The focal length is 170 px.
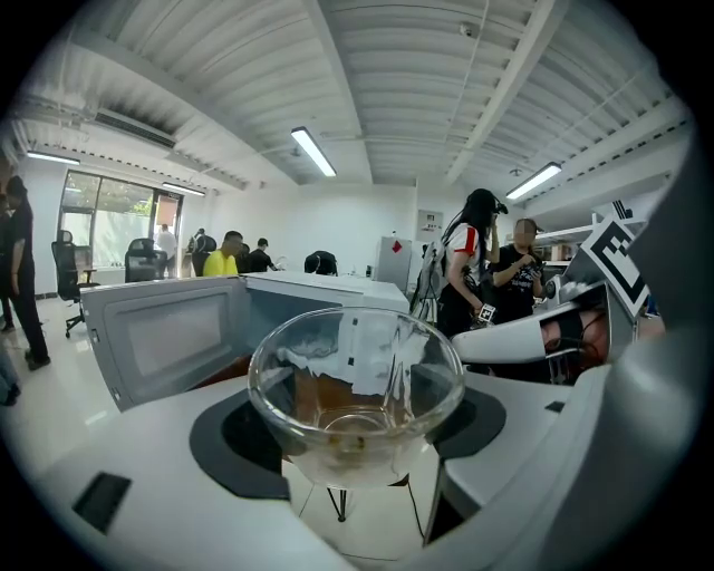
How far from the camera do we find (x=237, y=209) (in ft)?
12.234

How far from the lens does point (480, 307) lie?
86.9 cm

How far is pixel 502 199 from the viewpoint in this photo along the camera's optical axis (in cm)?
280.6

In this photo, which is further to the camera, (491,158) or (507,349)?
(491,158)

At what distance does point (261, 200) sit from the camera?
11.925 feet

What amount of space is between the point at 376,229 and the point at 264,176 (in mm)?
2896

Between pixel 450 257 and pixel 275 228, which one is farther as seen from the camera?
pixel 275 228

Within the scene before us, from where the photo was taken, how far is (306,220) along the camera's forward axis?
3.517 meters

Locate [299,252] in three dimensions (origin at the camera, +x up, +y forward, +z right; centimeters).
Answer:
(68.8, 357.3, -124.8)

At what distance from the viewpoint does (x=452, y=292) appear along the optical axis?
37.83 inches

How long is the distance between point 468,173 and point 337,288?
11.940 ft

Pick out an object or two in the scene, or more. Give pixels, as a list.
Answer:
- cup [354,385]

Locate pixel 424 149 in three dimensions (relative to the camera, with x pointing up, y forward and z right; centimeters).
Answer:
(211.9, 214.0, 108.0)

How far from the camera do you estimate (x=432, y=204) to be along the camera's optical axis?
2.941m

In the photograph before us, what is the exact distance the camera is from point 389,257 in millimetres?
2705

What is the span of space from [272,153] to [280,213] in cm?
140.8

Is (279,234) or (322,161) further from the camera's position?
(279,234)

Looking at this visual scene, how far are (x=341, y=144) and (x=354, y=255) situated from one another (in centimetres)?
204.2
